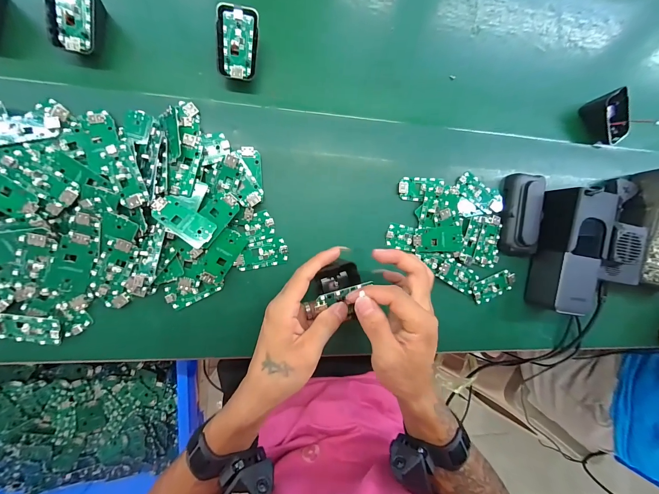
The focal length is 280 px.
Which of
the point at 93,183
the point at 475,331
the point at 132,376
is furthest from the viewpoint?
the point at 132,376

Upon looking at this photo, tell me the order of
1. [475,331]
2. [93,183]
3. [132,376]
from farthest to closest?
[132,376] → [475,331] → [93,183]

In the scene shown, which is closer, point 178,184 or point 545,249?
point 178,184

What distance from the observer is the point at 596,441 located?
21.88 inches

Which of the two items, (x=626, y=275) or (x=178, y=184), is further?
(x=626, y=275)

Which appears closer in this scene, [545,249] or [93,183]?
[93,183]

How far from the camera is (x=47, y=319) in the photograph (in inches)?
11.51

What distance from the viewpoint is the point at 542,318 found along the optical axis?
0.403m

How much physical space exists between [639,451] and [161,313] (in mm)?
807

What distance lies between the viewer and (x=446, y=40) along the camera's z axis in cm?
42.6

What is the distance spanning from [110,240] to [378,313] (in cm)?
27.7

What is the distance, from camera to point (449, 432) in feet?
0.949

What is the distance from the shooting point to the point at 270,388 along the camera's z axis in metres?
0.241

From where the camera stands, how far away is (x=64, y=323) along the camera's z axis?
29.8 centimetres

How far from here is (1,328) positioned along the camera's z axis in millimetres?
287

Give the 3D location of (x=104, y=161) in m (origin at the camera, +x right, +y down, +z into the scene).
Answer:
(-0.227, -0.087, 0.287)

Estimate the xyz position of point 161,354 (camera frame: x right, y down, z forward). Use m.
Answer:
(-0.190, 0.121, 0.321)

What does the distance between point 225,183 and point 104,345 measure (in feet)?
0.733

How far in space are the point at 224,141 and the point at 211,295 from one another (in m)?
0.172

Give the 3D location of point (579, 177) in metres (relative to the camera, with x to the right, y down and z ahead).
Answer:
(0.359, -0.100, 0.408)

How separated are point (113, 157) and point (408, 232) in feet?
1.102

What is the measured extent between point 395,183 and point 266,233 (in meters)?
0.175

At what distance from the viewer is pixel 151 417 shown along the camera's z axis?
62.1 centimetres
